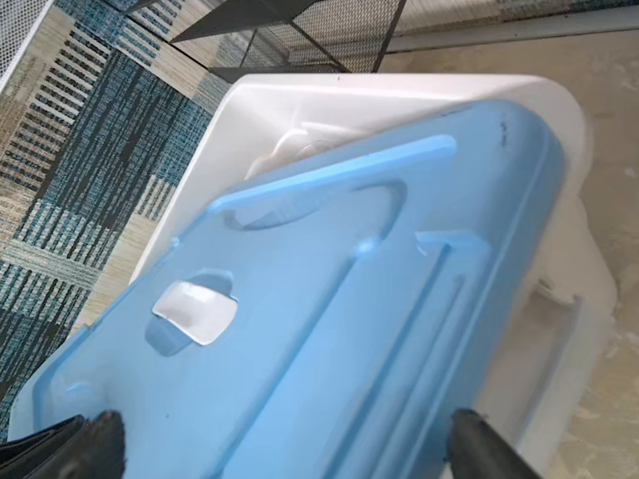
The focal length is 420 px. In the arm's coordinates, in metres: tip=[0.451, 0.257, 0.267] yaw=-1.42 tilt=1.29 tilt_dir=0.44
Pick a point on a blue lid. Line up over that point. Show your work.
Blue lid: pixel (365, 253)
Spot straight below the gripper: (340, 453)
Gap right in the picture ≈ -0.004 m
Gap up in the picture ≈ 0.071 m
Picture right, in the arm's axes = (cos(yaw), sin(yaw)) = (cos(-1.42), sin(-1.42)) = (0.150, -0.989)
Picture up, in the arm's axes = (-sin(yaw), cos(yaw)) = (0.989, 0.150)
Move = gap right · picture right + gap up · picture up = -0.004 · (0.150, -0.989) + 0.071 · (0.989, 0.150) = (0.070, 0.015) m
New position = tip + move = (0.451, 0.257) + (0.070, 0.015) = (0.521, 0.272) m
Length of the move = √(0.070² + 0.015²) = 0.072 m
Lined up before moving (within 0.02 m)? 0.072 ≥ 0.02, so no
